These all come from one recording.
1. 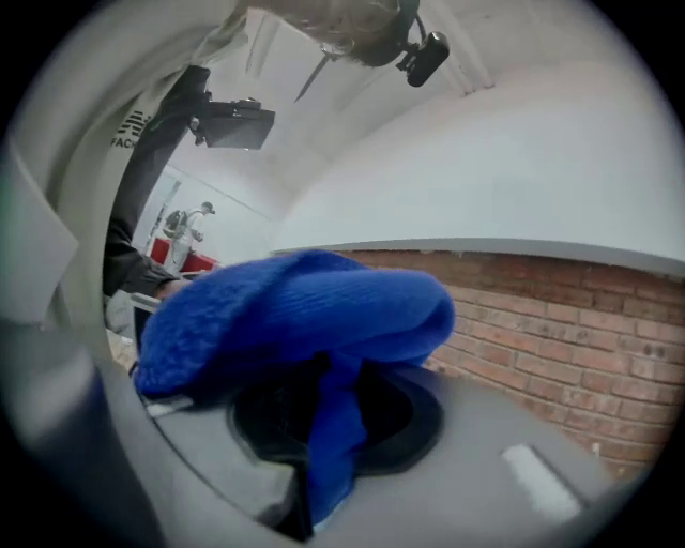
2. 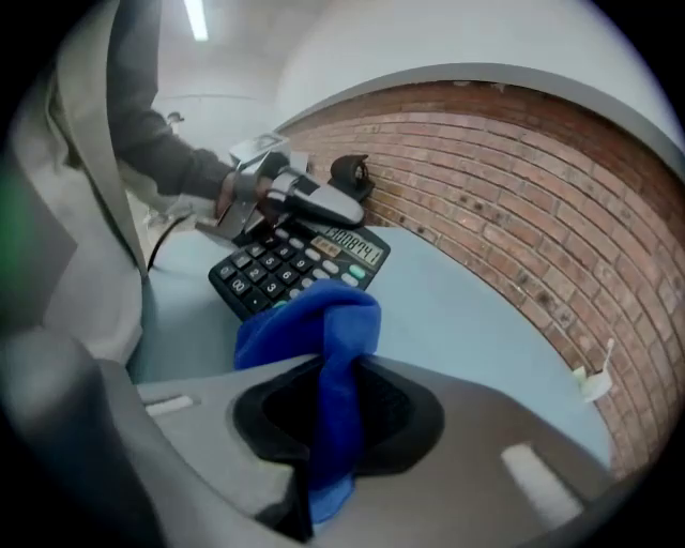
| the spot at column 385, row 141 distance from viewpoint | 0.68 m |
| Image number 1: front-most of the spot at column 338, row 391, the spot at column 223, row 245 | the spot at column 338, row 391 |
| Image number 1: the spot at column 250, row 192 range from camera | 3.09 m |
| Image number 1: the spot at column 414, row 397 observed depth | 0.05 m |
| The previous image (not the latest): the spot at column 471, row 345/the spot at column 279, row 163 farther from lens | the spot at column 279, row 163 |
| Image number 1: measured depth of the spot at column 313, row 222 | 1.76 m |
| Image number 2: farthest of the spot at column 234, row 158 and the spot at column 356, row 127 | the spot at column 356, row 127 |
